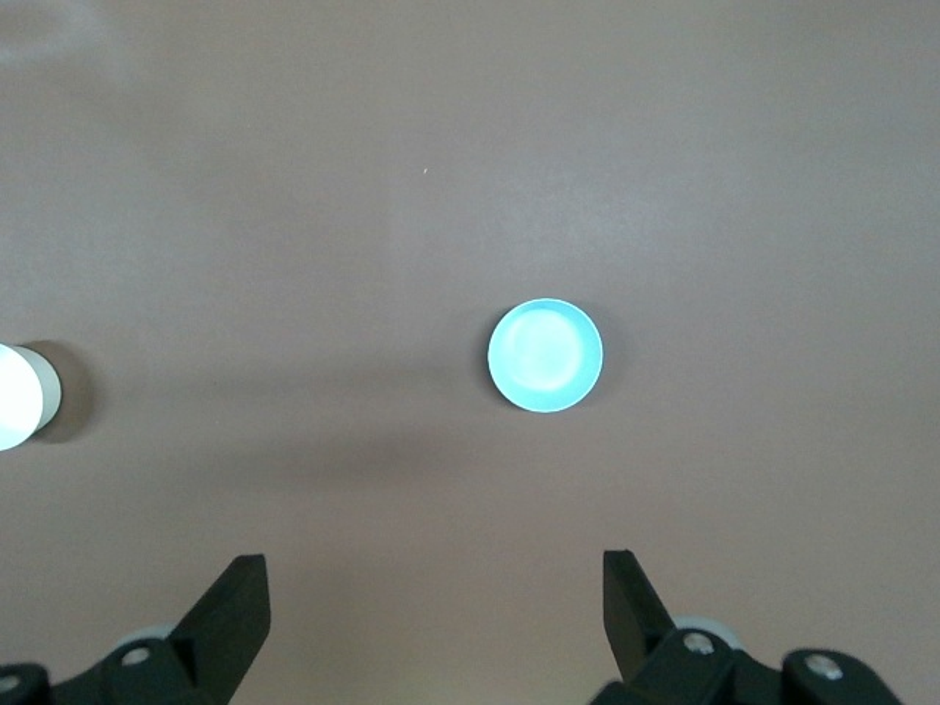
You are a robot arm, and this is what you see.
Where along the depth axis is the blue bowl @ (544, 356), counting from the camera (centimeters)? 63.7 cm
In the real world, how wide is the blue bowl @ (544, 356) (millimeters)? 125 mm
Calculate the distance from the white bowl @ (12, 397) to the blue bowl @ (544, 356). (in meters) 0.581 m
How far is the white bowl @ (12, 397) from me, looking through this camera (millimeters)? 611 mm
